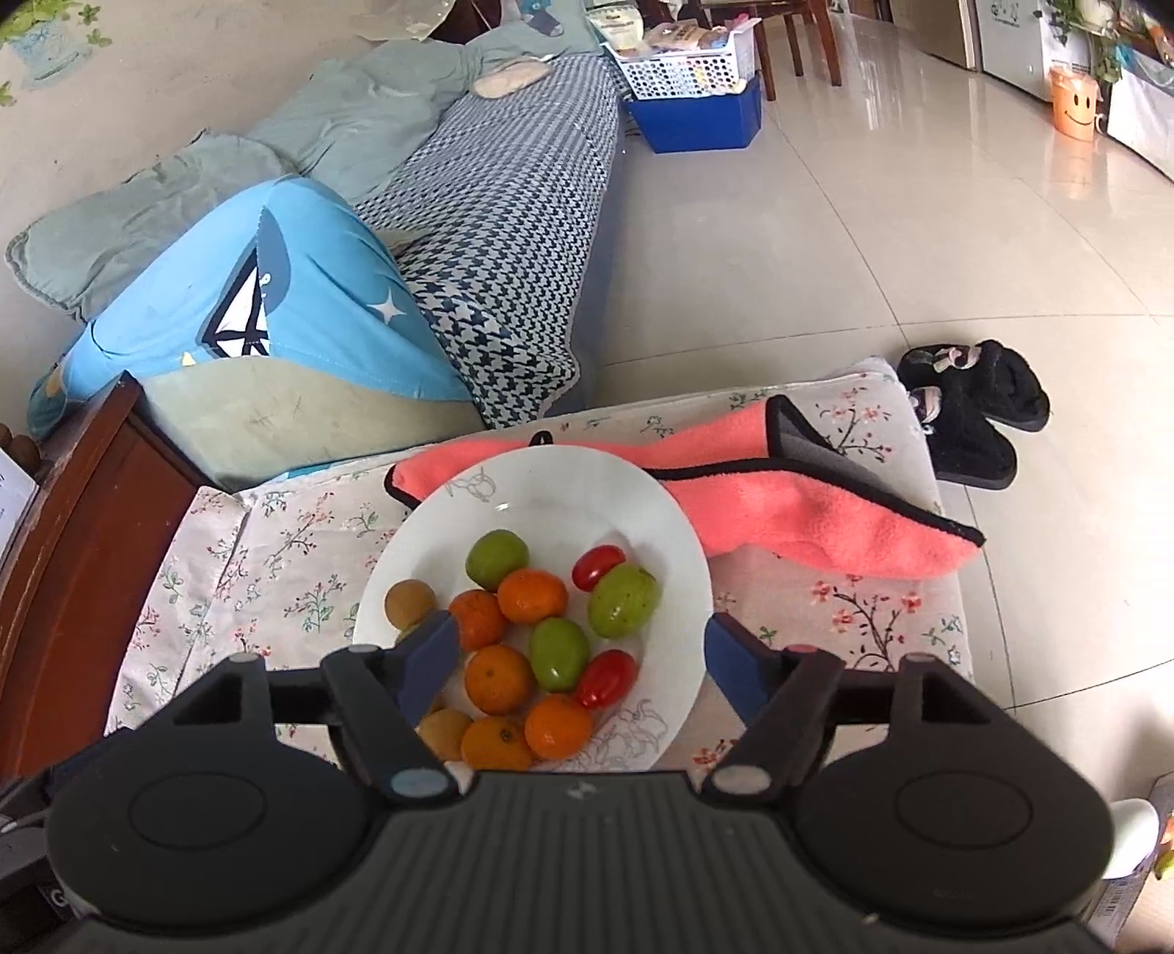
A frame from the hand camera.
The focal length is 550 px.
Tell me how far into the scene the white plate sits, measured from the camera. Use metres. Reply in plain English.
It's 0.293 m away.
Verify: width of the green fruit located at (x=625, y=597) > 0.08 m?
no
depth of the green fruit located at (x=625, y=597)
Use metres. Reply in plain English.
Maybe 0.230 m.
